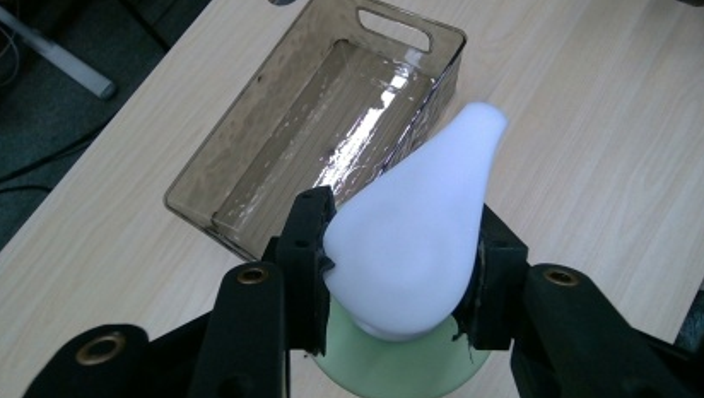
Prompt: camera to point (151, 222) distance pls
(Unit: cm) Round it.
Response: Looks like 40 centimetres.

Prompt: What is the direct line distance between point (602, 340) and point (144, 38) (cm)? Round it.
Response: Straight line: 157 centimetres.

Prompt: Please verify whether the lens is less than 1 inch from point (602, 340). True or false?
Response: false

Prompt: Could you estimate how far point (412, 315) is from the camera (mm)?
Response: Close to 80 millimetres.

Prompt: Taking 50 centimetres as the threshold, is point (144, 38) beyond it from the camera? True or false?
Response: true

